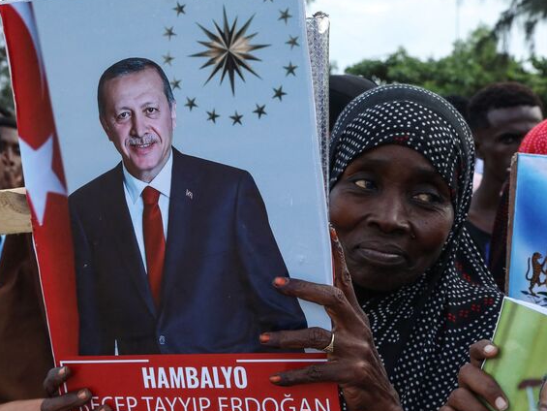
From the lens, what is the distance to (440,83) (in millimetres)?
24662

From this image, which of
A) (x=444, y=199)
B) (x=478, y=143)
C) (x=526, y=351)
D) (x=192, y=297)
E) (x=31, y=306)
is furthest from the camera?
(x=478, y=143)

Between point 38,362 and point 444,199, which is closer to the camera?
point 444,199

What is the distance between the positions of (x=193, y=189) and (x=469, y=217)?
2.94 meters

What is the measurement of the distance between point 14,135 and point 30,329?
3697mm

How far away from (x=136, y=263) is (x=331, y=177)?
2.45ft

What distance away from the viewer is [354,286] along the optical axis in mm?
2000

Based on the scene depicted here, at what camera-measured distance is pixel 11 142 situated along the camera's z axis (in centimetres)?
566

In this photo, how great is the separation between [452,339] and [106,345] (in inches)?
31.3

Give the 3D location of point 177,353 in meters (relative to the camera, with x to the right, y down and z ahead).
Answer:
(-0.17, 0.26, 1.44)

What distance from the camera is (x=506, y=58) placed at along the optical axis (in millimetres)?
21418

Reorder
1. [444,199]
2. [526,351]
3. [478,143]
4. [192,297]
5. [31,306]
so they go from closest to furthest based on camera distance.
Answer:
[526,351] < [192,297] < [444,199] < [31,306] < [478,143]

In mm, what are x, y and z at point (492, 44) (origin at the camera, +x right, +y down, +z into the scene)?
(5802, -4279, 22417)

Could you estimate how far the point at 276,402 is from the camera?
1413 millimetres

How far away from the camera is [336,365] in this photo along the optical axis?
1.40 meters

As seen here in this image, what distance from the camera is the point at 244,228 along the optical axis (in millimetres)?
1405

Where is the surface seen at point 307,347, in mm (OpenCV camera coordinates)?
(56, 233, 1373)

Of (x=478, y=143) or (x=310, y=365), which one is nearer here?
(x=310, y=365)

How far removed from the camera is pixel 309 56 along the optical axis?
1.35 meters

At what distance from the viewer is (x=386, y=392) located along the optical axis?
152cm

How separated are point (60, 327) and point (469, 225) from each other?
2.85 meters

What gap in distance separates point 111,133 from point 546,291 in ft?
4.45
